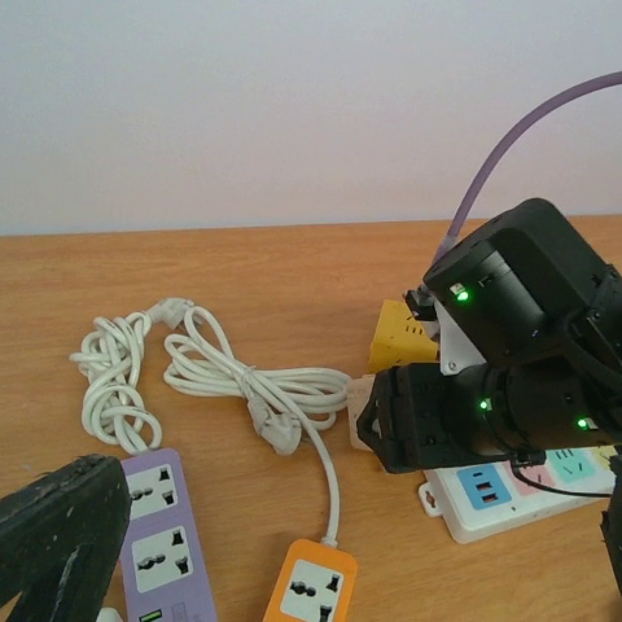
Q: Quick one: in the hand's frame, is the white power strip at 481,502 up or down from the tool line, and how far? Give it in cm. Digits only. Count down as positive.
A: +23.0
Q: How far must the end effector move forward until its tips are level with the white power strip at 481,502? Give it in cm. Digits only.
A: 21.2
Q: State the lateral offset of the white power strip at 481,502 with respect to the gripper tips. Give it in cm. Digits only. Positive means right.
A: +8.9
